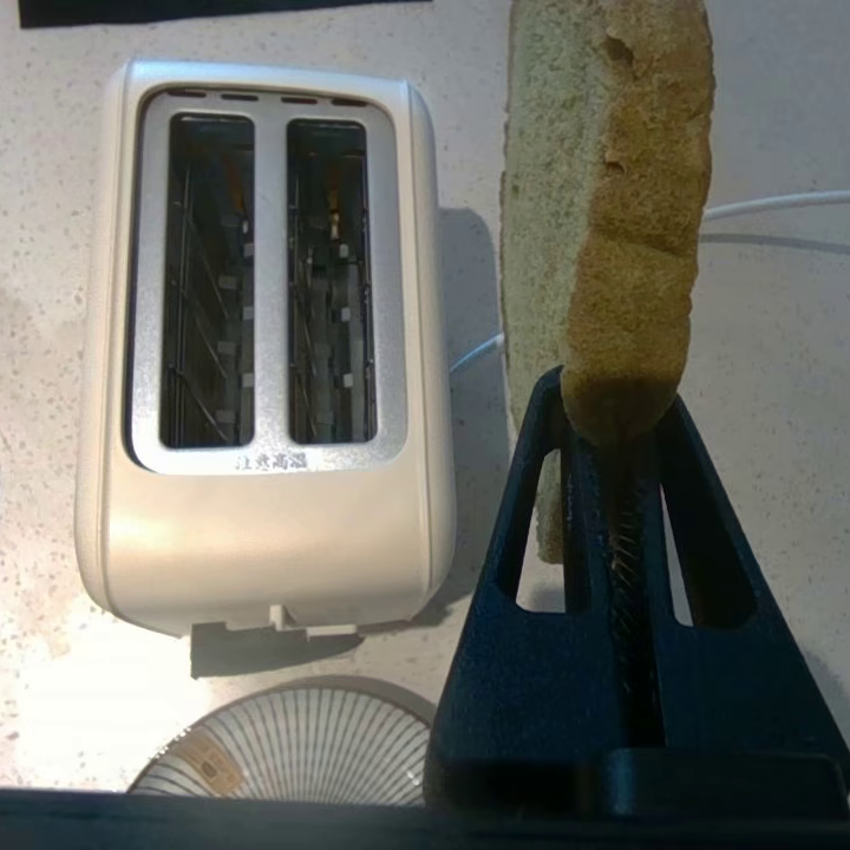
Tell me how long the toaster is, end to end. Measure in millimetres. No need to be exact. Say it as you would aloud. Answer: Two hundred fourteen millimetres
Tell me if the toaster is wider than 200 millimetres. (Y/N) Answer: N
The toaster — depth (millimetres)? No need to be exact. Say it as you would aloud. Answer: Two hundred fifty-six millimetres
